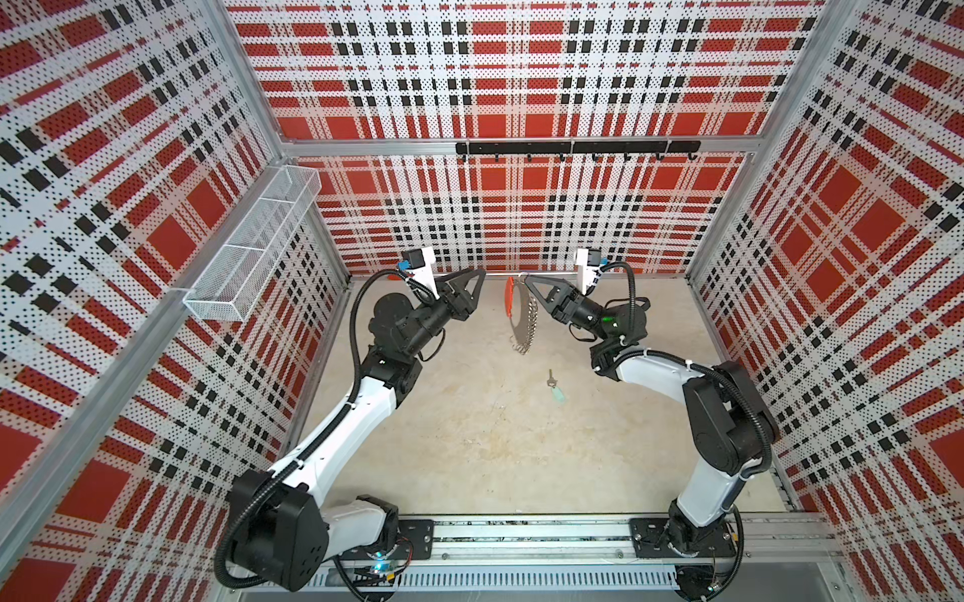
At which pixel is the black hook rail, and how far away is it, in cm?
(496, 148), 90.9 cm
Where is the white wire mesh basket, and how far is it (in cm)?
(227, 289), 69.7 cm
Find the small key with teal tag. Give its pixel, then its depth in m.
(552, 382), 0.993 m
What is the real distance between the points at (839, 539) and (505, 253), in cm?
106.6
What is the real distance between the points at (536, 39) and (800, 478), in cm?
112.4
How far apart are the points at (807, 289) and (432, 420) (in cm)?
91.5
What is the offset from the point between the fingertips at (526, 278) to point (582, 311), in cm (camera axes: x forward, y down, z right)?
-0.8, 6.4, 10.5
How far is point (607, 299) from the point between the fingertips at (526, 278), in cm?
15.8
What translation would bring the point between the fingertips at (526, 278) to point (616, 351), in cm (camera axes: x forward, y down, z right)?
-1.7, 13.9, 16.7
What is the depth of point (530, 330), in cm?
72.3
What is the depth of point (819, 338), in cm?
77.7
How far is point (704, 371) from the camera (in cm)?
52.9
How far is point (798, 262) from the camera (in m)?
0.840
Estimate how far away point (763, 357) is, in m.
0.949
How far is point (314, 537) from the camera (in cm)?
42.7
